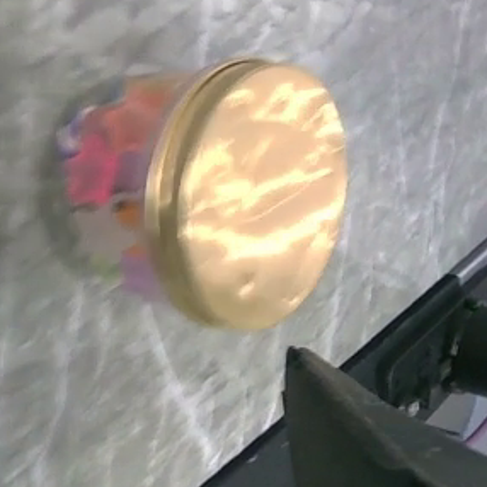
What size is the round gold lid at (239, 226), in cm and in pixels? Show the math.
Real span ≈ 7.7 cm
Opposite edges: (223, 326), (267, 63)
Span in the image = √((267 − 223)² + (326 − 63)²) = 267 px
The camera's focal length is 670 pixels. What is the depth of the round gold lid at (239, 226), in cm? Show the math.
Distance from the camera = focal length × real span ÷ span in the image = 670 × 7.7 ÷ 267 = 19.3 cm
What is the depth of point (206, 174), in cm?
18.1
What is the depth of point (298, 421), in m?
0.129
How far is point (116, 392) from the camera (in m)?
0.265
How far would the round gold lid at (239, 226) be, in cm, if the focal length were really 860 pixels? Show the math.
Distance from the camera = focal length × real span ÷ span in the image = 860 × 7.7 ÷ 267 = 24.8 cm
